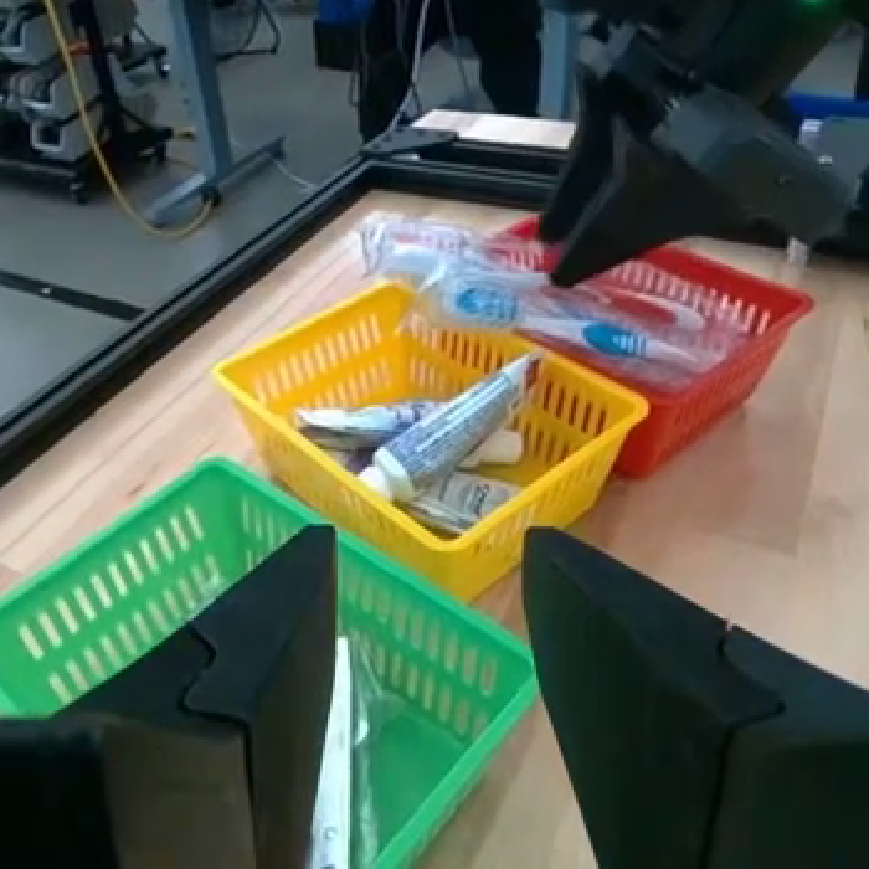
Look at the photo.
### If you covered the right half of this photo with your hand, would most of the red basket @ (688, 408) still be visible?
No

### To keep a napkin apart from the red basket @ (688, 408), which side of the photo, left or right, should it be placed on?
Left

